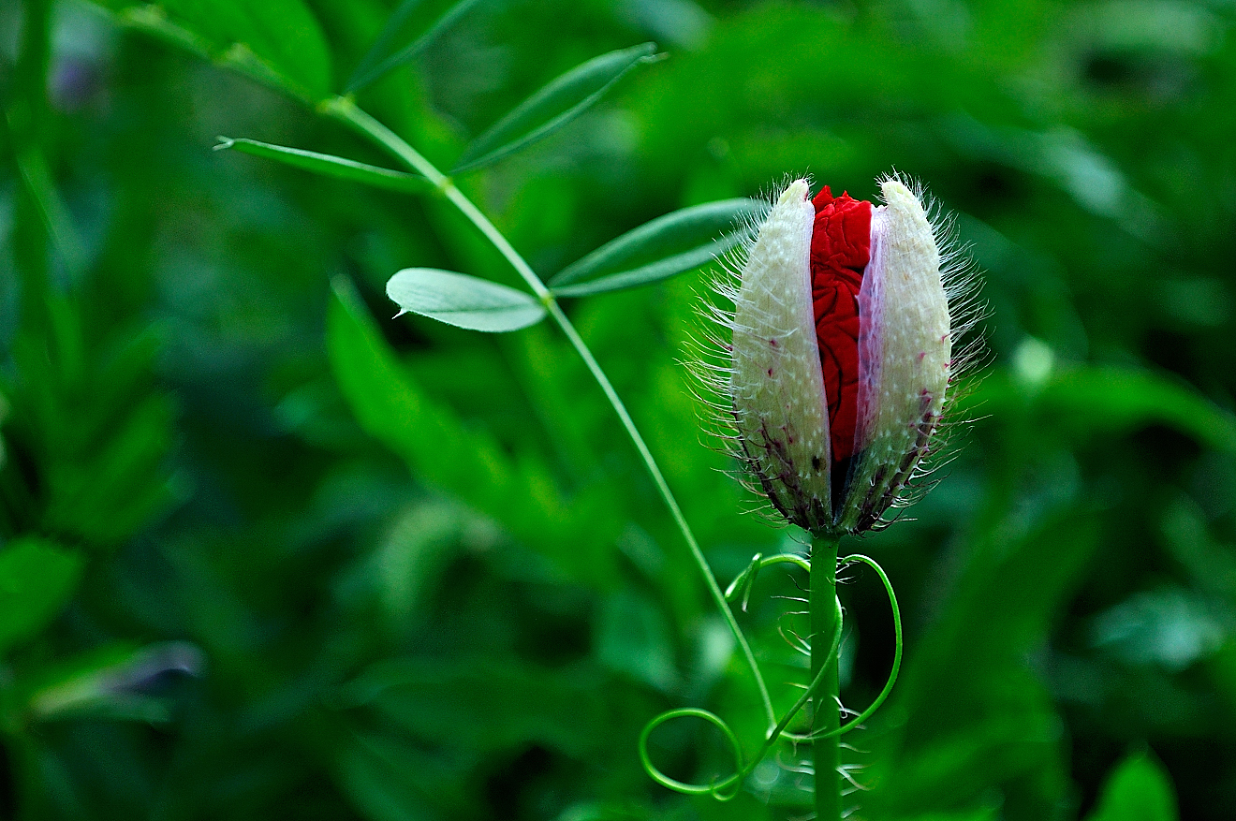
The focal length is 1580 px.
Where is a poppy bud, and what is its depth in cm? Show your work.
Position in the image: (842, 353)
Opposite edges: (822, 533), (884, 180)
Span in the image = √((884 − 822)² + (533 − 180)²) = 358 px
Physical span ≈ 2.0 cm
Distance = focal length × physical span ÷ span in the image = 1580 × 2.0 ÷ 358 = 8.8 cm
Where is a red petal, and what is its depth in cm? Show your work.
Position in the image: (838, 304)
Opposite edges: (838, 460), (841, 196)
Span in the image = √((841 − 838)² + (460 − 196)²) = 264 px
Physical span ≈ 1.4 cm
Distance = focal length × physical span ÷ span in the image = 1580 × 1.4 ÷ 264 = 8.4 cm
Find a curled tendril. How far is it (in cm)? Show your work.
Position in the image: (780, 727)
Opposite edges: (676, 789), (881, 569)
Span in the image = √((881 − 676)² + (789 − 569)²) = 301 px
Physical span ≈ 1.9 cm
Distance = focal length × physical span ÷ span in the image = 1580 × 1.9 ÷ 301 = 10.0 cm
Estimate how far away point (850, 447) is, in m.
0.087
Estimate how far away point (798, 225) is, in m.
0.085
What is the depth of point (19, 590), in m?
0.117
